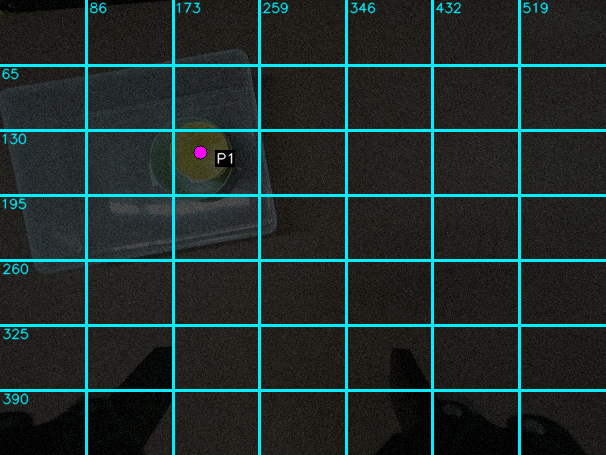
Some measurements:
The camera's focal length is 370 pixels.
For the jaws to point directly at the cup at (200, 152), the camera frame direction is up.
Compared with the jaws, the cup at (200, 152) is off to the left.
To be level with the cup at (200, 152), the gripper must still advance 15.0 inches.
